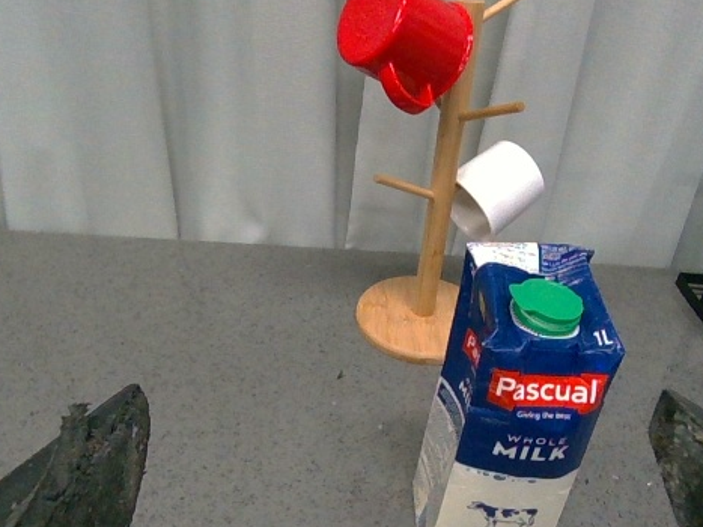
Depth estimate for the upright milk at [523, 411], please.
27.8 cm

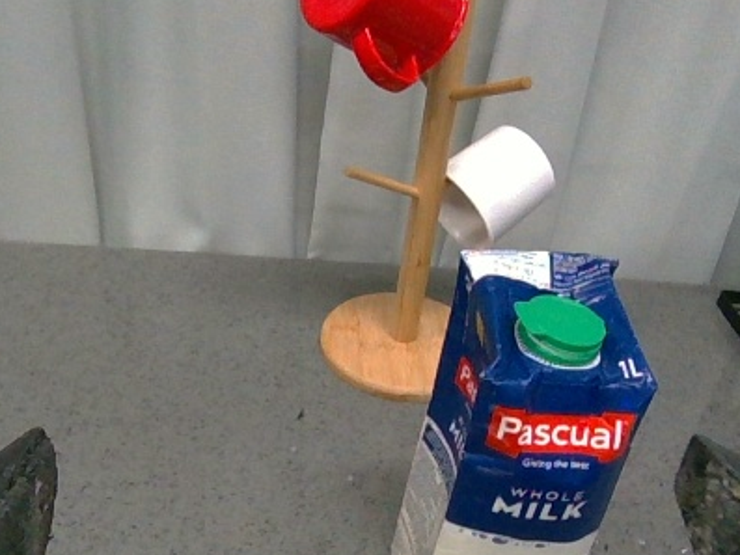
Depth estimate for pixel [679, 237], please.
73.1 cm

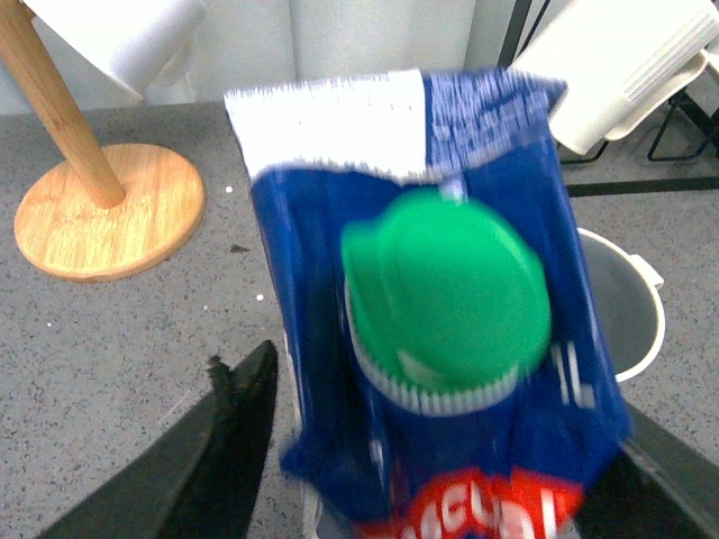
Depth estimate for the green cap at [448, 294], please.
6.4 cm

